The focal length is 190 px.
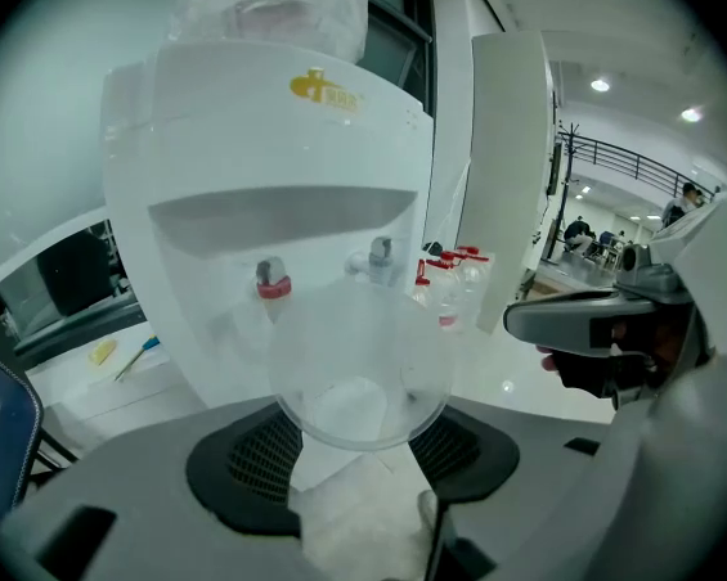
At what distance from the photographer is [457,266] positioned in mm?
875

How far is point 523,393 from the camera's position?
2.469ft

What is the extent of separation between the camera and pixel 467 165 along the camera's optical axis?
37.67 inches

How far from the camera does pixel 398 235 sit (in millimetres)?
246

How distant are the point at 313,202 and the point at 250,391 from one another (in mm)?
215

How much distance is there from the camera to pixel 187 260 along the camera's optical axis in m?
0.103

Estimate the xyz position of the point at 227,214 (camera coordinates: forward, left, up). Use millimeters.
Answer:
(113, 93, 54)

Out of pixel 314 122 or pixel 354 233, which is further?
pixel 354 233

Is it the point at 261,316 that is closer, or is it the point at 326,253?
the point at 261,316

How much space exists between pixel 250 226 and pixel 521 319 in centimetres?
21.3

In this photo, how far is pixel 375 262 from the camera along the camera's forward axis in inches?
7.72

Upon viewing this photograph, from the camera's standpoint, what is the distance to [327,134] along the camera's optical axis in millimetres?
120

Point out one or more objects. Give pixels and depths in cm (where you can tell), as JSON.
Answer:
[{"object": "tap", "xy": [273, 278], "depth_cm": 12.7}, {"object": "cup", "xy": [357, 357]}, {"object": "water dispenser", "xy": [265, 138]}]

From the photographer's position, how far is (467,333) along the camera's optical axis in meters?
1.073

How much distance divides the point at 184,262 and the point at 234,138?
0.087 metres

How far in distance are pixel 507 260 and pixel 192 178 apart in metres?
1.247

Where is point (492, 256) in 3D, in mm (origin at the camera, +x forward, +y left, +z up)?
(970, -713, 193)

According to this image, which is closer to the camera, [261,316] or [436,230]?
[261,316]
